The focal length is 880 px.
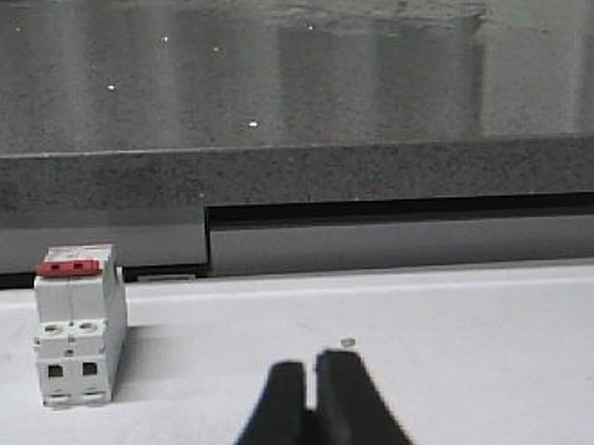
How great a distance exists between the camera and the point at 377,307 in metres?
0.558

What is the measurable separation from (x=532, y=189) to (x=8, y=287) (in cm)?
35.1

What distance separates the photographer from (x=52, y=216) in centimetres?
57.2

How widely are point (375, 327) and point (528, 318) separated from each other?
9.4 centimetres

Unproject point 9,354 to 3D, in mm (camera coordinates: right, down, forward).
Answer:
(-166, 76, 519)

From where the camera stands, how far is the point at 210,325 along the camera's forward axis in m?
0.542

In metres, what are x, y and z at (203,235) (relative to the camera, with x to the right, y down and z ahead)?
(-0.062, 0.009, 0.592)

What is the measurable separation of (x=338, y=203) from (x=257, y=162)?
0.075 meters

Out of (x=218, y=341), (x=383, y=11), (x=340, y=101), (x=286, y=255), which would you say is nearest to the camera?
(x=218, y=341)

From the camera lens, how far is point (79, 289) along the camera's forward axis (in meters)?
0.460

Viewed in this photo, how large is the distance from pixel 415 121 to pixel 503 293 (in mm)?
128

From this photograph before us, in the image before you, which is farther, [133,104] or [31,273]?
[133,104]

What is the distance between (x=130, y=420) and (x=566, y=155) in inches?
12.26

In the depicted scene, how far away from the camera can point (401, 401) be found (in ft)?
1.536

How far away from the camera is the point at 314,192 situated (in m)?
0.564

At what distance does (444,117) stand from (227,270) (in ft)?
0.595

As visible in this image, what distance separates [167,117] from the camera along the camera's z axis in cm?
61.6

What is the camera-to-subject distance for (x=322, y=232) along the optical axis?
595 millimetres

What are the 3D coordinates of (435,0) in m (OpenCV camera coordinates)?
(0.163, -0.261, 1.031)

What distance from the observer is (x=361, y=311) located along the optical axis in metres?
0.554

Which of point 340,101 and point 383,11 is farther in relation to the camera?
point 383,11

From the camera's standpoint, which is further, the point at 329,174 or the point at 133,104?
the point at 133,104

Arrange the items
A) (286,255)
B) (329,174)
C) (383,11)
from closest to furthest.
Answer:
(329,174)
(286,255)
(383,11)
